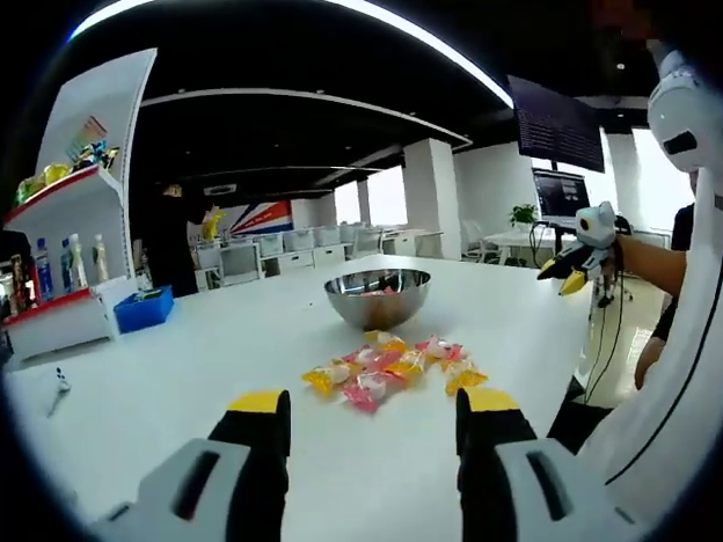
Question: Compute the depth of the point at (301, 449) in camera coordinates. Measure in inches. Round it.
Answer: 7 in.

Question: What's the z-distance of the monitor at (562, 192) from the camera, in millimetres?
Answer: 768 mm.

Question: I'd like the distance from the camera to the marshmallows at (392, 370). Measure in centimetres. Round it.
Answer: 28 cm.

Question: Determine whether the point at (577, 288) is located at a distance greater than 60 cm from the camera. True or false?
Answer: False.

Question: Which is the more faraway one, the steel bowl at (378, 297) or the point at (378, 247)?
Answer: The point at (378, 247).

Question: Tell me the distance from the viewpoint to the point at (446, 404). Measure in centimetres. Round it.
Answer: 22 cm.

